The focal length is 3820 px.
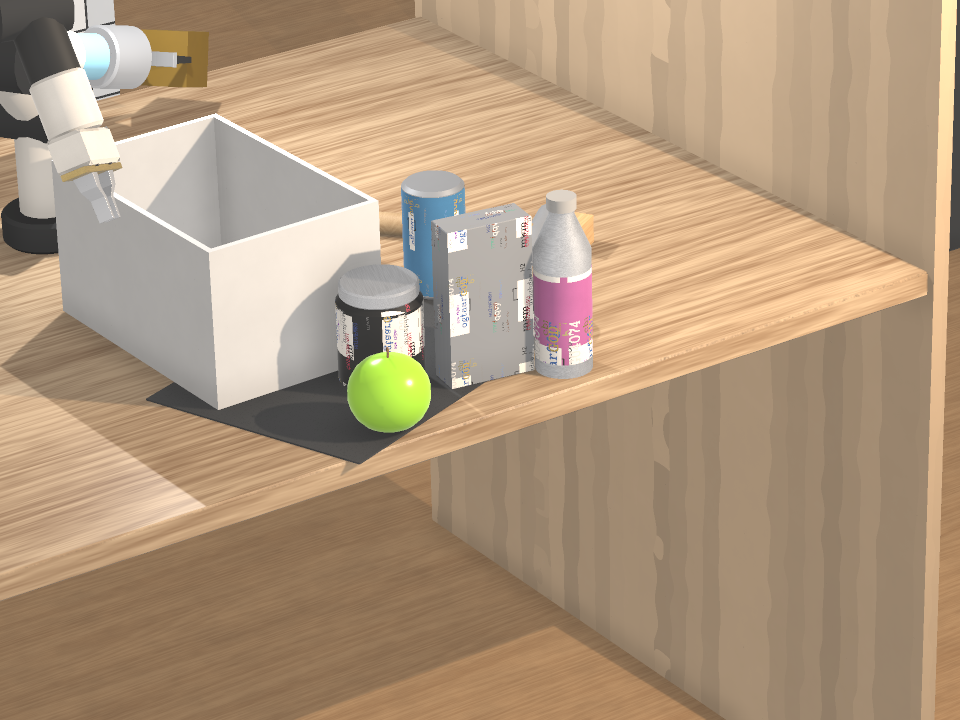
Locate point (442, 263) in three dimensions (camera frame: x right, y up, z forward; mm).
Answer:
(-37, 95, 3754)

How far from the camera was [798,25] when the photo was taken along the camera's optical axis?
4.11 m

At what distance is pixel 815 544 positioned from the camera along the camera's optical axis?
14.240 feet

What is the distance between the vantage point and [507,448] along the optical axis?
4862 mm

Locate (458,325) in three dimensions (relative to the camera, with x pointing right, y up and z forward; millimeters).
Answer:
(-21, 34, 3774)

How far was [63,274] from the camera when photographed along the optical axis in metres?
3.97

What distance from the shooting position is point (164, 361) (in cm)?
383.7

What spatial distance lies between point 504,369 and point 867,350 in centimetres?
52.2

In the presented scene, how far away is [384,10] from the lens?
22.389 feet

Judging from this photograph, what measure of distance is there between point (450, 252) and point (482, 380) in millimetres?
150

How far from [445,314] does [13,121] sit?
1.942 feet

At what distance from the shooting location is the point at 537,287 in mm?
3793

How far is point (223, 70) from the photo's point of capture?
4609 millimetres

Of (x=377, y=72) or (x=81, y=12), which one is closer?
(x=377, y=72)

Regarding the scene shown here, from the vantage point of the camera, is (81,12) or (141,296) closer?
(141,296)

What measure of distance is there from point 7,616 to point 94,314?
1.03 metres

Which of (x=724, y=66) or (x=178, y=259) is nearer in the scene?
(x=178, y=259)

